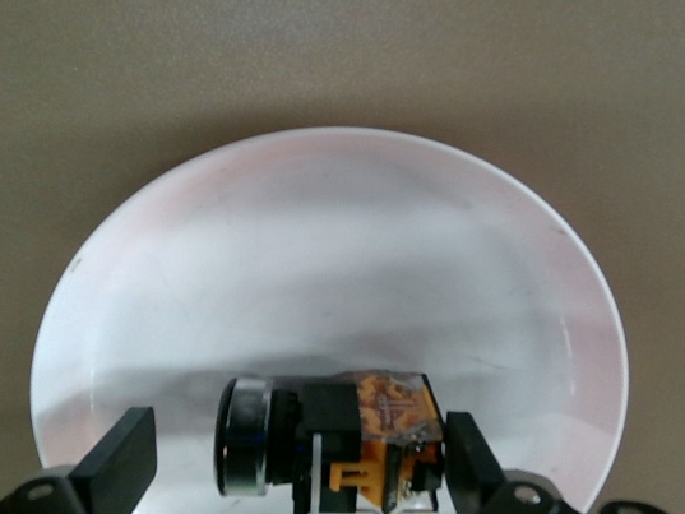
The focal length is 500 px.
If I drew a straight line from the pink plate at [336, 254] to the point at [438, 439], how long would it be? roughly 0.061 m
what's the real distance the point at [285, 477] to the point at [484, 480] roughly 0.059 m
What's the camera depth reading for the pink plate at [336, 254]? roughly 0.154 m
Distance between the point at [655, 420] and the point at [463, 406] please roughly 0.073 m
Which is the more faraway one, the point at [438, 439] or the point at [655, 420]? the point at [655, 420]
